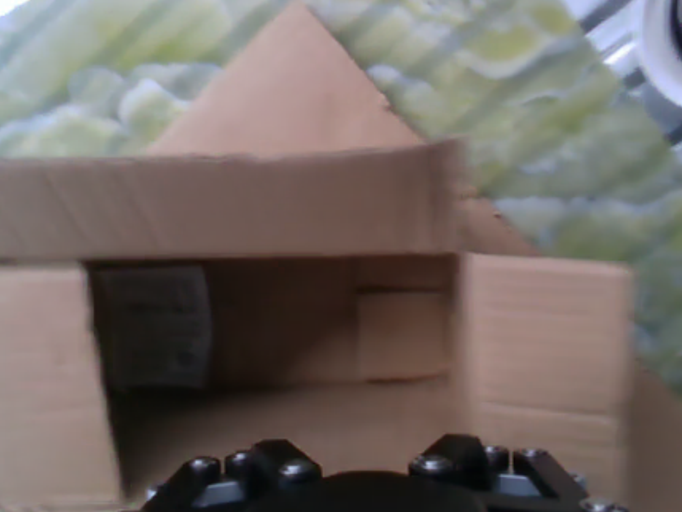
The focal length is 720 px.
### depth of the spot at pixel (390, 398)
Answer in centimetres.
40.1 cm.

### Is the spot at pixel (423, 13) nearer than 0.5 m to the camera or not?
Yes.

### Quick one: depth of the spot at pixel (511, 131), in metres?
0.406 m.

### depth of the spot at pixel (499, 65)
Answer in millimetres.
401 mm.

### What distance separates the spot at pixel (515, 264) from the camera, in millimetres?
265 mm.

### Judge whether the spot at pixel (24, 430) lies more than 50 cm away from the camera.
No.

